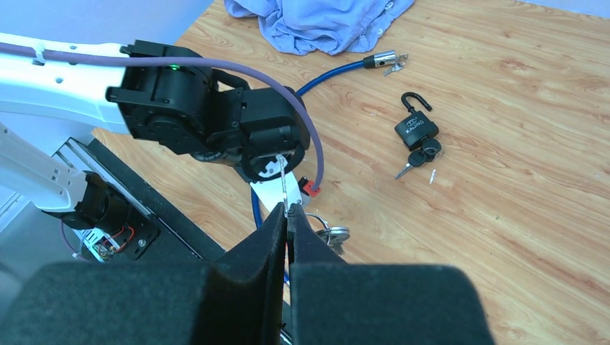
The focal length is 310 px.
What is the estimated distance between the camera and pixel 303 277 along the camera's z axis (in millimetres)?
33

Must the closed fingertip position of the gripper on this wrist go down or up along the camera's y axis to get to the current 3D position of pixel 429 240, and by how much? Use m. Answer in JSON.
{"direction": "down", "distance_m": 0.085}

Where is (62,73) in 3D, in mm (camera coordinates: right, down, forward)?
(-187, -76, 238)

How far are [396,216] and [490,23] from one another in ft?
1.408

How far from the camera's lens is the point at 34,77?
232mm

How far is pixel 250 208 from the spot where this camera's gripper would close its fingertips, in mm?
418

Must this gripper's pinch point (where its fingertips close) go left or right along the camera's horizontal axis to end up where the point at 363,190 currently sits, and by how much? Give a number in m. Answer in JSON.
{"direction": "right", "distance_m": 0.109}

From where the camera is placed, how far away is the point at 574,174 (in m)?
0.446

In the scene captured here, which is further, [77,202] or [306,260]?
[77,202]

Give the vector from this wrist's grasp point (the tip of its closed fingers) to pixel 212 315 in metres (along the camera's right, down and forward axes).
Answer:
(-0.005, -0.001, -0.110)

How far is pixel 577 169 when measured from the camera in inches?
17.61

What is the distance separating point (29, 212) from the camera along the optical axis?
2.285 feet

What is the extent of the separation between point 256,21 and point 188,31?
7.81 inches

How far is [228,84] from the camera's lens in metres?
0.321

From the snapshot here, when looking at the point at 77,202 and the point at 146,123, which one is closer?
the point at 146,123

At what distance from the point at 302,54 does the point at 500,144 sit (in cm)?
42.2

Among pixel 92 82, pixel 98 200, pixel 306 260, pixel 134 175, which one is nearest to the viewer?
pixel 306 260

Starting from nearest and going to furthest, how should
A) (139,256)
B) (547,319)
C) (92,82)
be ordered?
(92,82)
(547,319)
(139,256)

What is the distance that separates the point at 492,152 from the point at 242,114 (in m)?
0.411

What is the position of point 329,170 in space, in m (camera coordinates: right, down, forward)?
(0.049, 0.000, 0.547)

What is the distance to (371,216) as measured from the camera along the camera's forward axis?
1.626 feet

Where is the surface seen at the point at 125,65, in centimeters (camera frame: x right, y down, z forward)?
(-14.3, -8.5, 24.8)

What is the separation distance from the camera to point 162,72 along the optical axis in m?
0.257

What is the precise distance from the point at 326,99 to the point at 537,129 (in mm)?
357

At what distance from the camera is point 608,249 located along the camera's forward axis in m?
0.400

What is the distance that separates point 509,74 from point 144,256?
737 mm
